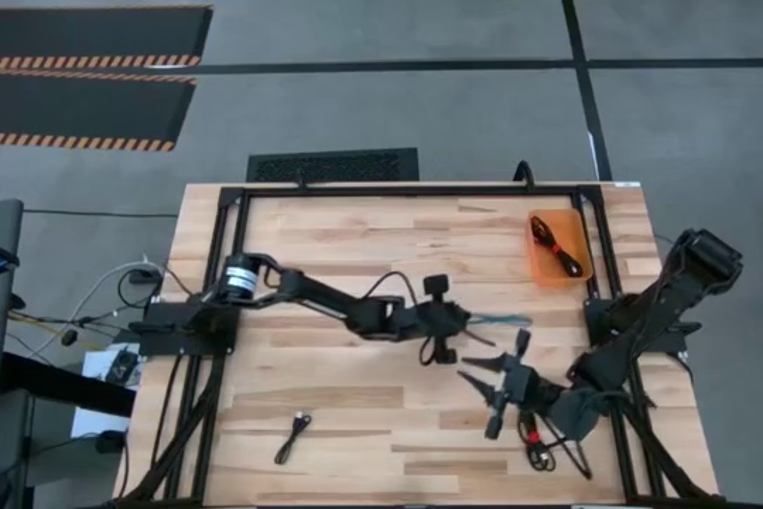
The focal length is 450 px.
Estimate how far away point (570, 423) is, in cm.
61.1
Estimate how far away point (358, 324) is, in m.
0.810
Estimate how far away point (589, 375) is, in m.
0.690
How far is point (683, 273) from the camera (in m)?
0.645
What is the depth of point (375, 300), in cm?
83.8
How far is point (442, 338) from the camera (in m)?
0.938
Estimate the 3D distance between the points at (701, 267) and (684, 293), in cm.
7.5
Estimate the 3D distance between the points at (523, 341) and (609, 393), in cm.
14.5
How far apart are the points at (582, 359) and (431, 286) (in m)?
0.338
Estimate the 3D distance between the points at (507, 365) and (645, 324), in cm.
21.3
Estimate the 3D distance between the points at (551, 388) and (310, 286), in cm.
41.7
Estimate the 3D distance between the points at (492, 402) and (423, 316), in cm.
18.5
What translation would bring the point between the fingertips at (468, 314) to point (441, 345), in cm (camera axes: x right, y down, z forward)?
-6.4, 5.6, -6.2
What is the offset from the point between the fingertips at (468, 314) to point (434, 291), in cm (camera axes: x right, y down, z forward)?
-7.9, -5.5, -6.4
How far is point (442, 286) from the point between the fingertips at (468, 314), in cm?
11.7
